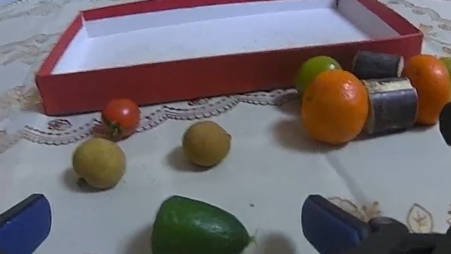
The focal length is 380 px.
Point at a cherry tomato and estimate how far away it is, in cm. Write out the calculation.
Pixel: (121, 116)
Opposite edges: (114, 100), (130, 135)
Apparent size = √((130 − 114)² + (135 − 100)²) = 38 px
Actual size ≈ 2.5 cm
Depth = focal length × actual size ÷ apparent size = 380 × 2.5 ÷ 38 = 25.0 cm
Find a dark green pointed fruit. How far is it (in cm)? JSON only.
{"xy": [199, 236], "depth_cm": 14.0}
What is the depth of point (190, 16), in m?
0.435
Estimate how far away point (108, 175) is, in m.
0.199
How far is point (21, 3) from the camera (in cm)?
71.0
